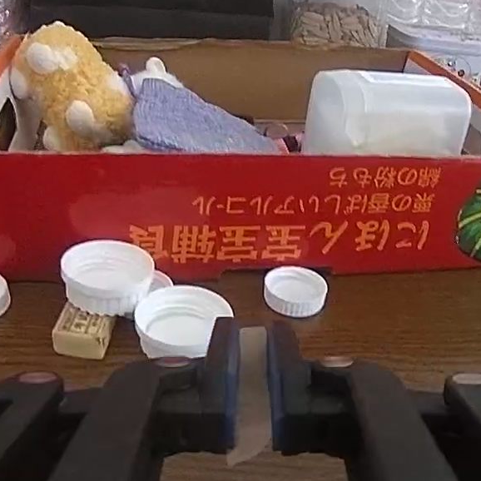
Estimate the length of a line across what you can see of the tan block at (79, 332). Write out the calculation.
True size: about 2.4 cm
Edge pixels: (55, 324), (110, 342)
Apparent size = sqrt((110 - 55)^2 + (342 - 324)^2) = 58 px
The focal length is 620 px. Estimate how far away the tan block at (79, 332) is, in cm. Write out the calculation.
Depth = focal length * true size / apparent size = 620 * 2.4 / 58 = 25.7 cm
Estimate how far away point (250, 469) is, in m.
0.205
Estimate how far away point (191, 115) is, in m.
0.401
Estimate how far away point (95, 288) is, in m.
0.250
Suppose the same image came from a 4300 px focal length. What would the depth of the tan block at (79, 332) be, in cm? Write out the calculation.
Depth = focal length * true size / apparent size = 4300 * 2.4 / 58 = 177.9 cm
